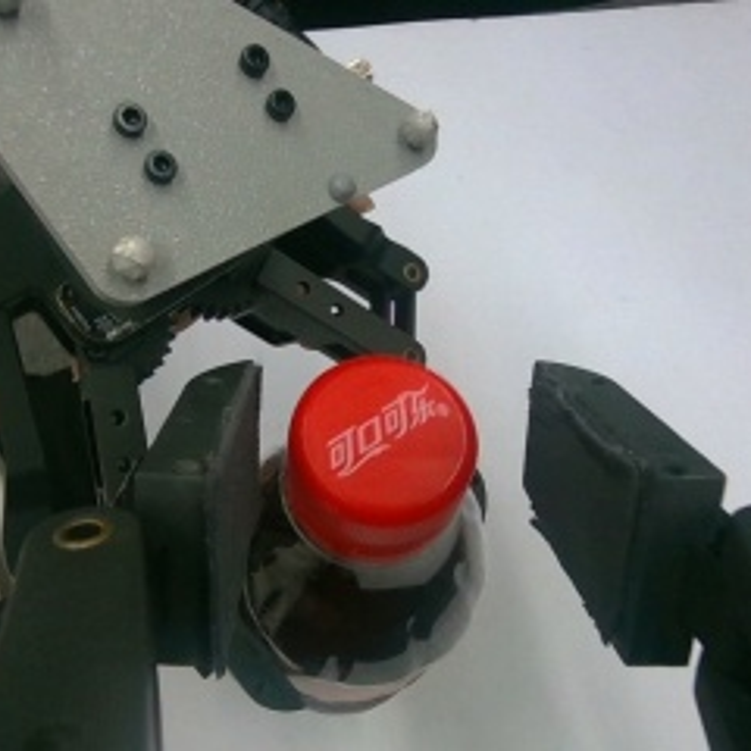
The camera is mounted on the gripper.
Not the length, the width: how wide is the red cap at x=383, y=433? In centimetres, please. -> 2.7
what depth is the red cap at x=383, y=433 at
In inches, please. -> 4.1
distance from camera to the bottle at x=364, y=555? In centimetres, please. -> 10.7
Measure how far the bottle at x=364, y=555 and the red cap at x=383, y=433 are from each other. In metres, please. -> 0.020
